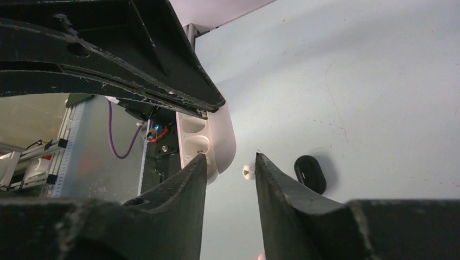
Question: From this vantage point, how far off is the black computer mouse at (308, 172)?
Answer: 36.2 cm

